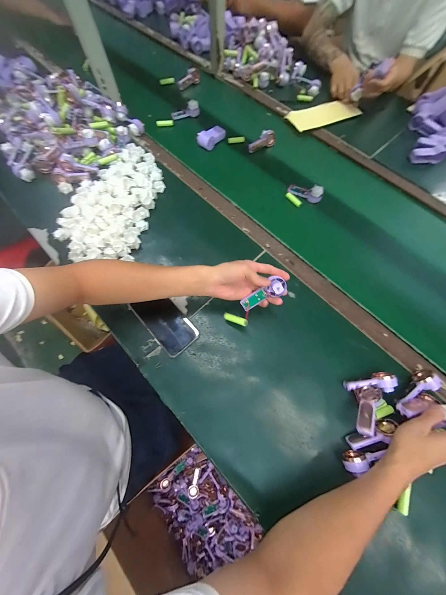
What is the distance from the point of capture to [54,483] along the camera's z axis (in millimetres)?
220

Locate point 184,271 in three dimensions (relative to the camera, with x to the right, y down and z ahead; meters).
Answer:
(-0.070, -0.047, 0.385)

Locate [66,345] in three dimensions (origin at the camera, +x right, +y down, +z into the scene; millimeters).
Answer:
(-857, 259, 1165)

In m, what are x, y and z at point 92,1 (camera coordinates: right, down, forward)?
(-0.641, -1.456, 1.050)

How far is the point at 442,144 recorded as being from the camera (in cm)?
63.1

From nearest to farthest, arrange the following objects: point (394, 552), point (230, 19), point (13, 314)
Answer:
point (13, 314) → point (394, 552) → point (230, 19)

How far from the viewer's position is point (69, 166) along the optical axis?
56.9 cm

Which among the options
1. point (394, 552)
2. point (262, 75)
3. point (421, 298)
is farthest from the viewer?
point (262, 75)

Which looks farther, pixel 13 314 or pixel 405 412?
pixel 405 412

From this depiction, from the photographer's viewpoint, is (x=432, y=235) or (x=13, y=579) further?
(x=432, y=235)

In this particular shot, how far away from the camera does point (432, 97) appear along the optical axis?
0.707 meters

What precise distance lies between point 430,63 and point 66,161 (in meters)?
1.182

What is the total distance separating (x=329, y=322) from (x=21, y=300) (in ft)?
1.663

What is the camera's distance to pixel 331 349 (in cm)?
43.3

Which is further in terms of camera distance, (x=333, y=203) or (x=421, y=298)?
(x=333, y=203)

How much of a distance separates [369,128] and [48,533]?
1310 mm

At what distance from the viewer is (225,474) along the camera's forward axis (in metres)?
0.375

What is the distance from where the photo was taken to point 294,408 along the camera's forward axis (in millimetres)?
421

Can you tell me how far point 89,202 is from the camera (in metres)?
0.506

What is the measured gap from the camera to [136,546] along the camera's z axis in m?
0.756

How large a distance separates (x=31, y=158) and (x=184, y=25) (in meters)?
0.848

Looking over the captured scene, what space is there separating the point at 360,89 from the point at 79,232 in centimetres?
93.7

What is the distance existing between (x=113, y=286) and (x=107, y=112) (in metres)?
0.583
